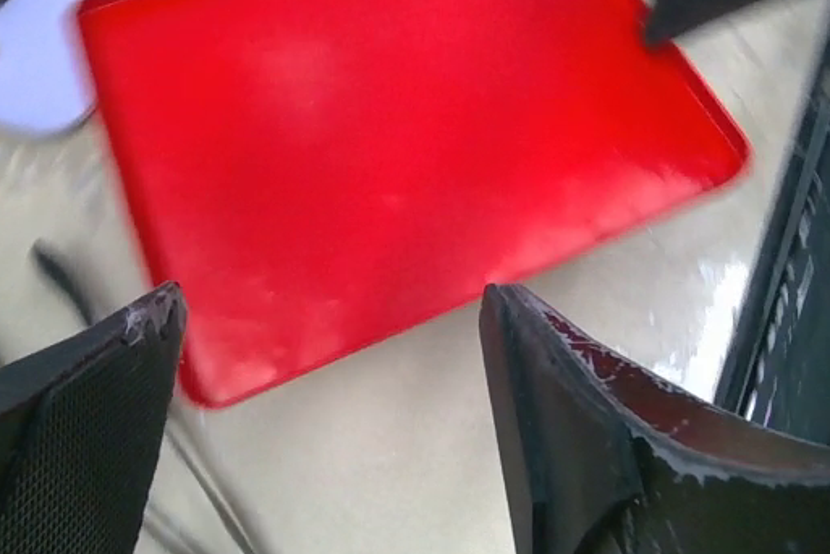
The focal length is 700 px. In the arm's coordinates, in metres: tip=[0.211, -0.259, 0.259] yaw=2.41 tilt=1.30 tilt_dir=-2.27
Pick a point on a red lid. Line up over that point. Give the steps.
Red lid: pixel (400, 119)
Going straight down, the gripper lands at: (408, 438)
Offset right in the image ≈ 0.004 m
Offset up in the image ≈ 0.119 m
Image right, in the arm's axes = (cos(yaw), sin(yaw)) = (cos(2.41), sin(2.41)) = (-0.744, 0.668)
Image up, in the arm's axes = (-sin(yaw), cos(yaw)) = (-0.668, -0.744)
Move = offset right × image right + offset up × image up = 0.004 × (-0.744, 0.668) + 0.119 × (-0.668, -0.744) = (-0.082, -0.086) m
Target = tip + move = (0.211, -0.259) + (-0.082, -0.086) = (0.129, -0.345) m
Length of the move = √((-0.082)² + (-0.086)²) = 0.119 m
Lined up already (within 0.02 m)? 0.119 ≥ 0.02, so no
